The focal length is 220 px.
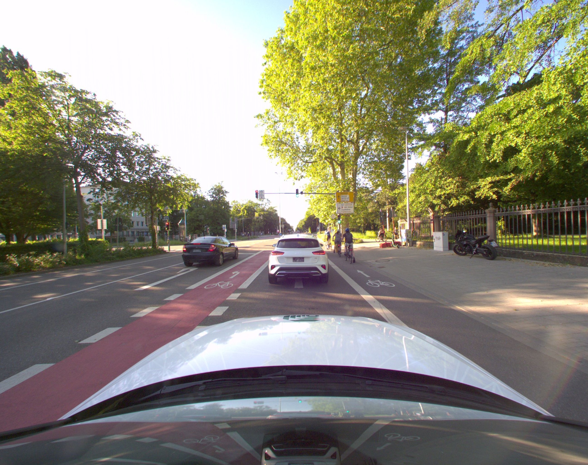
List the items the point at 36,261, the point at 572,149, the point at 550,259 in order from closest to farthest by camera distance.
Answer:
the point at 572,149 < the point at 550,259 < the point at 36,261

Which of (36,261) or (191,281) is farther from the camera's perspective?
(36,261)

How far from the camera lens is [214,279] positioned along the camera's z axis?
7.37 meters

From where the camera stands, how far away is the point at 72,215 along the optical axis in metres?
20.6

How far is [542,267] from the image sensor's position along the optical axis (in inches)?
263

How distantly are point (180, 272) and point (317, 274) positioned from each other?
586 cm

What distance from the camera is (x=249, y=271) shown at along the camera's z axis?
8708mm

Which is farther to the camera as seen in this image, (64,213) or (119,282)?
(64,213)

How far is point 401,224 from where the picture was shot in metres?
18.0

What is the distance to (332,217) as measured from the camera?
73.5ft

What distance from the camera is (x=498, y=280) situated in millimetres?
5837

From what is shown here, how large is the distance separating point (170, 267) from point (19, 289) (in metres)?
4.45

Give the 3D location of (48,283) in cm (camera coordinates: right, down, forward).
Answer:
(-867, 180, 763)

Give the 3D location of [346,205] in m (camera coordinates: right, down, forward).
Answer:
(4.93, -2.55, 22.28)

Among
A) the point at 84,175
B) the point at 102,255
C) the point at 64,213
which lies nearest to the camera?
the point at 84,175

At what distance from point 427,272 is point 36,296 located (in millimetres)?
11604

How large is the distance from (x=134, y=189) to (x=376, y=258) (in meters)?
20.1

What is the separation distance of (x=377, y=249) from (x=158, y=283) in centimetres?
1348

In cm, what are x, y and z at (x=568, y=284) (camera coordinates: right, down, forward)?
(620, 120, 505)

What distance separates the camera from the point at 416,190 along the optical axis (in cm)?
1586

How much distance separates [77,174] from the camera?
12673 millimetres

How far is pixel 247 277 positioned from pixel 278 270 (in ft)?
6.36

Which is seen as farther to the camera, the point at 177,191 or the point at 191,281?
the point at 177,191
